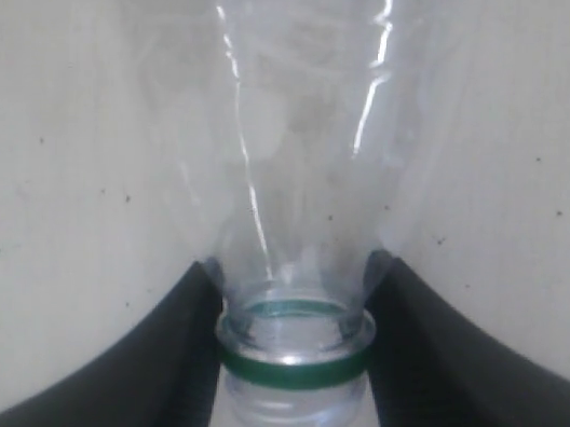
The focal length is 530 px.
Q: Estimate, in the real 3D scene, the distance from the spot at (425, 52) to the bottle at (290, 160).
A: 39 mm
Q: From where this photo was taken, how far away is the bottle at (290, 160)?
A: 126 mm
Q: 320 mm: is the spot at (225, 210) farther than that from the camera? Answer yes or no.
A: no
